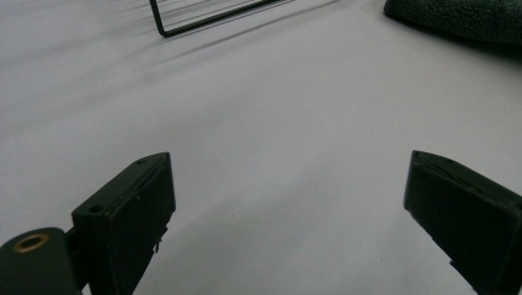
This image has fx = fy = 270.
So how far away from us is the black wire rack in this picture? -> 0.215 meters
